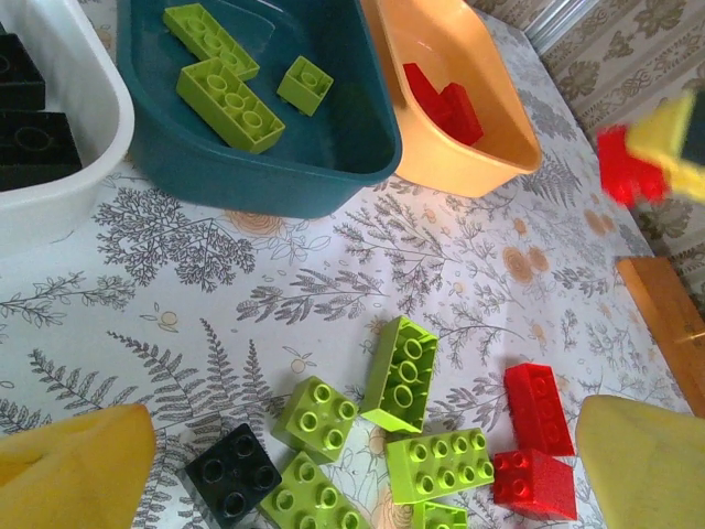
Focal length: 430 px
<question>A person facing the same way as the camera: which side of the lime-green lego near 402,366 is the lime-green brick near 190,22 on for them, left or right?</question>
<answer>Left.</answer>
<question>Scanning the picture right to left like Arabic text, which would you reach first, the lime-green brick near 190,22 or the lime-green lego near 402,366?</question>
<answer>The lime-green lego.</answer>
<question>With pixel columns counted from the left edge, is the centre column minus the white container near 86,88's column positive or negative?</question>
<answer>Positive.</answer>
